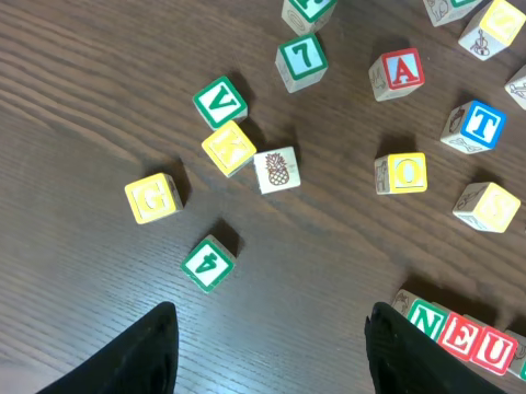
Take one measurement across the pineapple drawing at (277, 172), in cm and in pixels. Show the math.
Actual span ≈ 2.3 cm
Endpoints: (274, 154), (280, 184)
Apparent span = √((280 − 274)² + (184 − 154)²) = 31 px
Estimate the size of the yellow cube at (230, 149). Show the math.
Actual span ≈ 3.2 cm
Endpoints: (215, 131), (243, 165)
Apparent span = √((243 − 215)² + (165 − 131)²) = 44 px
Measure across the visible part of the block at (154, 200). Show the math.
Actual span ≈ 3.1 cm
Endpoints: (146, 177), (161, 217)
Apparent span = √((161 − 146)² + (217 − 177)²) = 43 px
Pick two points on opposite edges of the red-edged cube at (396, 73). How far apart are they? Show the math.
Actual span ≈ 4.0 cm
Endpoints: (370, 80), (422, 67)
Apparent span = √((422 − 370)² + (80 − 67)²) = 54 px
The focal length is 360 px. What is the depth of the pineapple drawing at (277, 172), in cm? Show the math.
Distance = focal length × actual span / apparent span = 360 × 2.3 / 31 = 26.7 cm
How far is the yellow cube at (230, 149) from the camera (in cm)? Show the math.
Distance = focal length × actual span / apparent span = 360 × 3.2 / 44 = 26.2 cm
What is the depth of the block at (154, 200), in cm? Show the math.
Distance = focal length × actual span / apparent span = 360 × 3.1 / 43 = 26.0 cm
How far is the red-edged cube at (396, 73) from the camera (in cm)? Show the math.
Distance = focal length × actual span / apparent span = 360 × 4.0 / 54 = 26.7 cm
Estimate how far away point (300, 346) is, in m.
0.294
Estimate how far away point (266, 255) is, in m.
0.293
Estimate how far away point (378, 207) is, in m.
0.299
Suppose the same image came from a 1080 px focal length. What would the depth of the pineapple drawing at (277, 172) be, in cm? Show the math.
Distance = focal length × actual span / apparent span = 1080 × 2.3 / 31 = 80.1 cm
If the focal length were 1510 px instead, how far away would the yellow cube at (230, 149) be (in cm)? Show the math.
Distance = focal length × actual span / apparent span = 1510 × 3.2 / 44 = 109.8 cm
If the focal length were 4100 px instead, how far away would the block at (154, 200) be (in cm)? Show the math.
Distance = focal length × actual span / apparent span = 4100 × 3.1 / 43 = 295.6 cm
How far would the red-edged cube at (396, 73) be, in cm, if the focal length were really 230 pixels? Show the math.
Distance = focal length × actual span / apparent span = 230 × 4.0 / 54 = 17.0 cm
